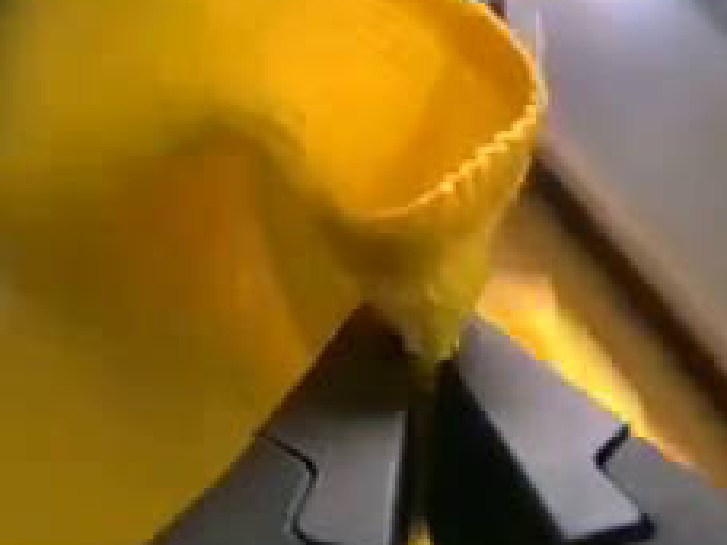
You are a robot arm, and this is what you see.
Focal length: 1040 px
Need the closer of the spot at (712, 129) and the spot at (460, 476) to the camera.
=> the spot at (460, 476)
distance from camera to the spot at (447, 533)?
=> 9 centimetres
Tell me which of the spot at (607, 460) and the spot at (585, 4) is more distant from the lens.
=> the spot at (585, 4)
